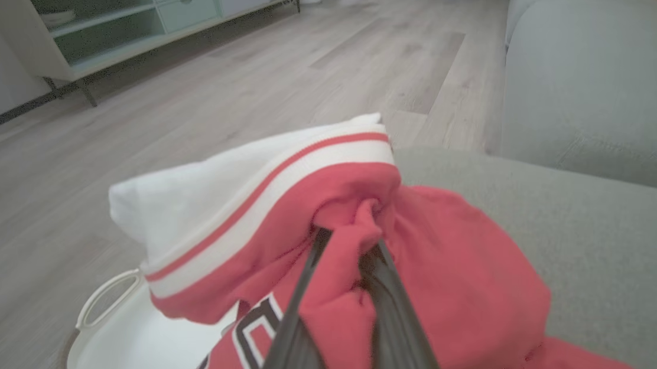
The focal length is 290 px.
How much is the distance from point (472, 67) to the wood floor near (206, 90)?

roughly 1.36 m

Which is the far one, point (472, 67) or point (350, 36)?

point (350, 36)

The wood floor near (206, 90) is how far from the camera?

roughly 1.47 m

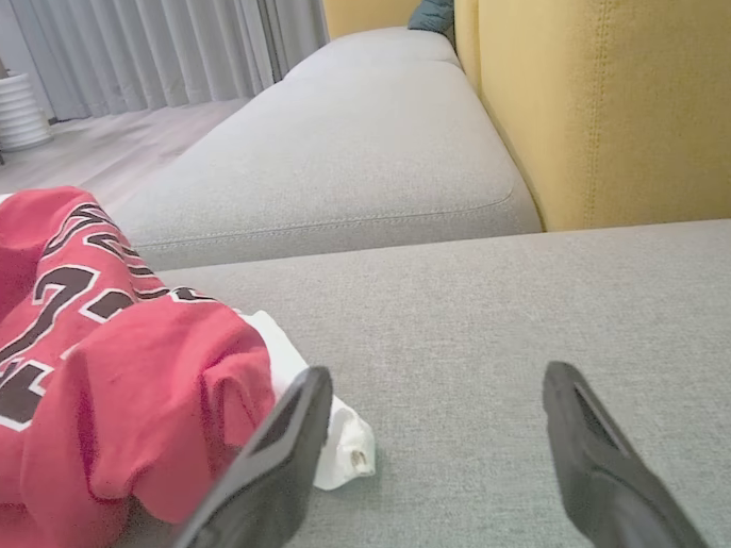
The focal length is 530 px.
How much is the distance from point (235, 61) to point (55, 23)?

roughly 1.12 m

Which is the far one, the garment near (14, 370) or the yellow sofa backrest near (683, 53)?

the yellow sofa backrest

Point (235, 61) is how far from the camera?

roughly 3.66 m

